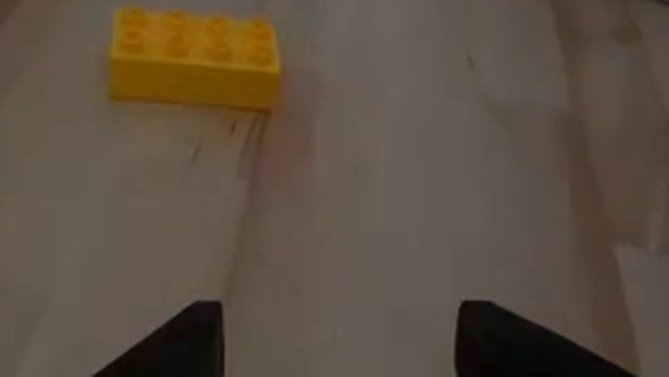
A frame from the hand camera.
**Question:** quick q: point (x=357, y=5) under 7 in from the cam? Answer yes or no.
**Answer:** no

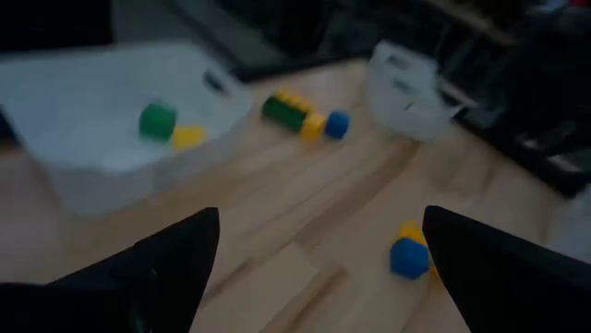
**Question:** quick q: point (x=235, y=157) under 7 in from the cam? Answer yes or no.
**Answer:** no

